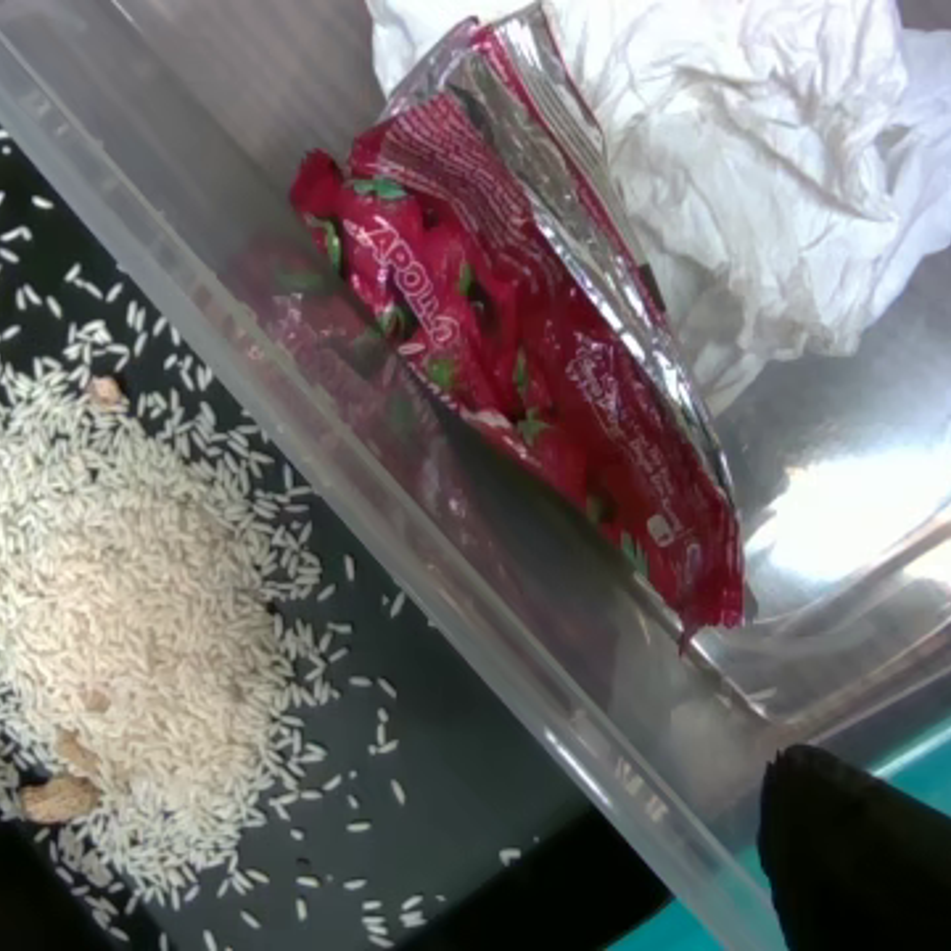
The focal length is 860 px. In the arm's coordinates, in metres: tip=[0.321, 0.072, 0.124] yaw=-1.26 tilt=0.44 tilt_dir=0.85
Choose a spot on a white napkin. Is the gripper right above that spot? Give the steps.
White napkin: at (809, 122)
Spot straight below the gripper: (471, 573)
Error right in the image ≈ 0.066 m
Error up in the image ≈ 0.097 m
Image right, in the arm's axes = (cos(yaw), sin(yaw)) = (cos(-1.26), sin(-1.26)) = (0.306, -0.952)
Image up, in the arm's axes = (-sin(yaw), cos(yaw)) = (0.952, 0.306)
Move = error right × image right + error up × image up = 0.066 × (0.306, -0.952) + 0.097 × (0.952, 0.306) = (0.113, -0.033) m
Target = tip + move = (0.321, 0.072) + (0.113, -0.033) = (0.434, 0.039) m
Distance to move = √(0.113² + (-0.033)²) = 0.118 m
Lined up (within 0.02 m)? 0.118 ≥ 0.02, so no
